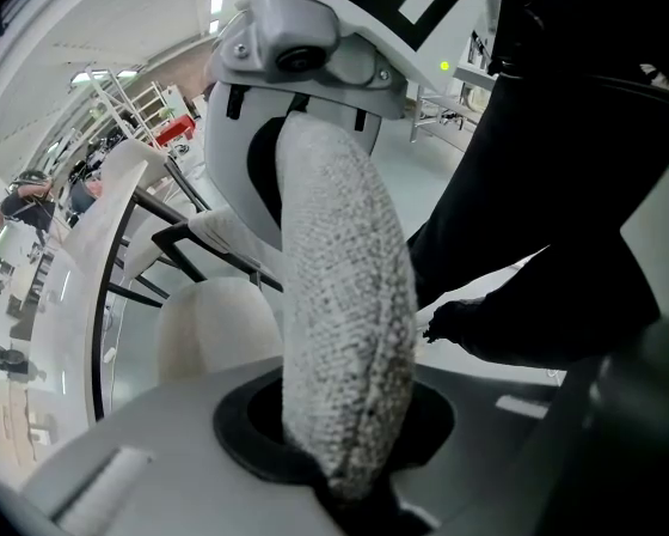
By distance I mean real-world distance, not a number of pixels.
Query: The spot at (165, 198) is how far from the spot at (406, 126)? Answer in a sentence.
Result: A straight line from the spot at (406, 126) to the spot at (165, 198) would be 3077 mm long.
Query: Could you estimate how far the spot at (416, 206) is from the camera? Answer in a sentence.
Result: From the viewpoint of this photo, the spot at (416, 206) is 1159 mm away.
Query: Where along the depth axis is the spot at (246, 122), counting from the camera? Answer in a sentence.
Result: The distance between the lens and the spot at (246, 122) is 78 mm.
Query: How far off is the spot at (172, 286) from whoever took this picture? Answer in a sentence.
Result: The spot at (172, 286) lies at roughly 1037 mm from the camera.
